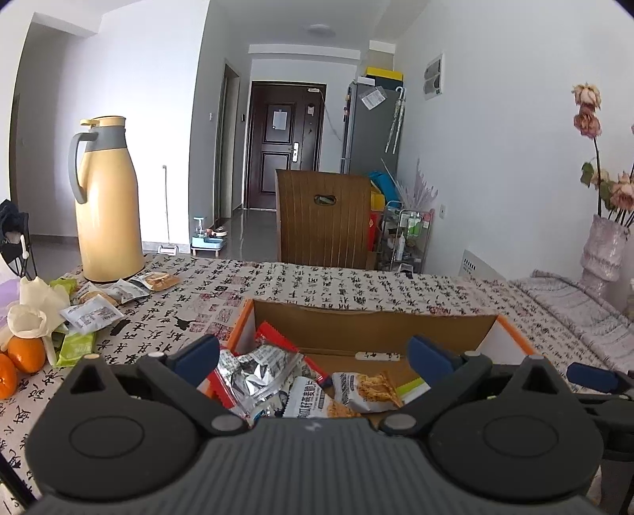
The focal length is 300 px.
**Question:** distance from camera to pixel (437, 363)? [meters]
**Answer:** 0.11 meters.

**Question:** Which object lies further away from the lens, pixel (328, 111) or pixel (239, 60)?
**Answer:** Pixel (328, 111).

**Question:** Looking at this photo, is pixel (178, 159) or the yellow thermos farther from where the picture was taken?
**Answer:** Pixel (178, 159).

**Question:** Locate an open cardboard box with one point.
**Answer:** (373, 322)

